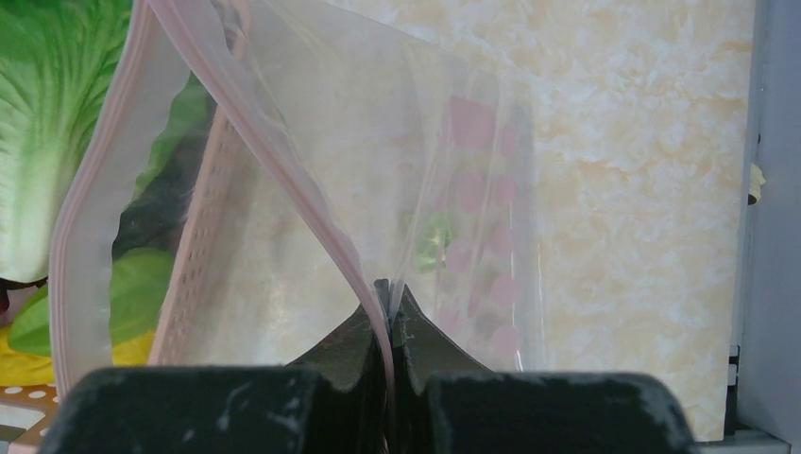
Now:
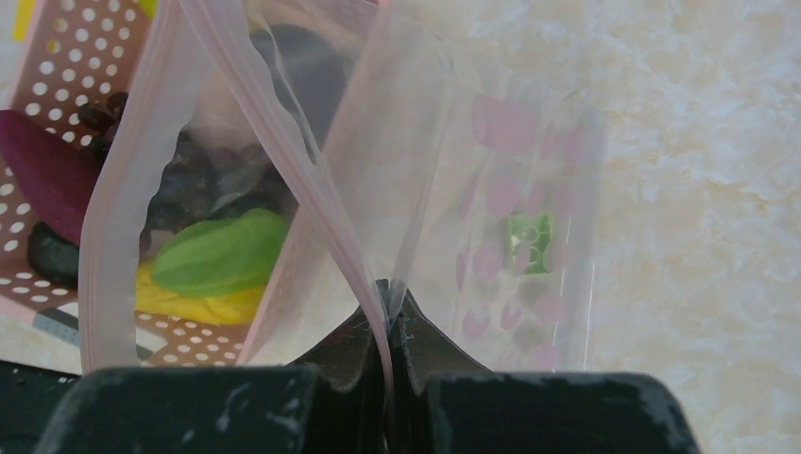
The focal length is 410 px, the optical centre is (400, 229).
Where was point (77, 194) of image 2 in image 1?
out of view
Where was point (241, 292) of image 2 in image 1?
[131, 341]
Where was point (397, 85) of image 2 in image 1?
[277, 100]
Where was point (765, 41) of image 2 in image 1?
[603, 34]
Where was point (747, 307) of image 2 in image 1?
[627, 268]
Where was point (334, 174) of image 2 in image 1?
[224, 198]
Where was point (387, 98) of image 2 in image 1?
[269, 114]
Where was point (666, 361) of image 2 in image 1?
[569, 330]
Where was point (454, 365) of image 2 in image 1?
on the gripper
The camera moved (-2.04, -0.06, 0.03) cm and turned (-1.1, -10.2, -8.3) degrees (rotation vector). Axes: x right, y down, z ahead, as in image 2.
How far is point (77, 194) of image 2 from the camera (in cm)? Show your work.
Match in image 1: out of view, so can't triangulate
Depth by eye: about 26.0 cm
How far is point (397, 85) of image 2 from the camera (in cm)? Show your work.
Match in image 1: (277, 100)
Lens distortion: small
With the camera's turn undone = (277, 100) rotated by (1.1, 10.2, 8.3) degrees = (372, 85)
Parallax in x = 372 - 397 = -25 px
Pixels from centre = 372 - 400 = -28 px
Depth = (focal length * move right - pixels from centre * move ahead) / parallax = (410 * (-2.04) - (-28) * 0.03) / (-25) = (-836.4 - (-0.84)) / (-25) = -835.56 / (-25) = 33.4 cm
